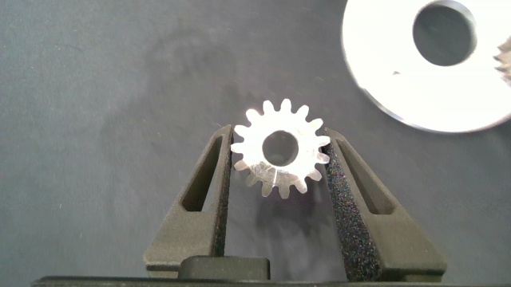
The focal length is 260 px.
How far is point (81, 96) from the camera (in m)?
0.182
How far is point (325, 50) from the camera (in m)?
0.187
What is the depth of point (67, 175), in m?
0.176
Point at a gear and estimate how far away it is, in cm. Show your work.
Pixel: (284, 122)
Opposite edges: (280, 110), (280, 193)
Apparent size = 193 - 110 = 83 px
Actual size: about 3.4 cm
Distance from the camera = focal length * actual size / apparent size = 260 * 3.4 / 83 = 10.7 cm
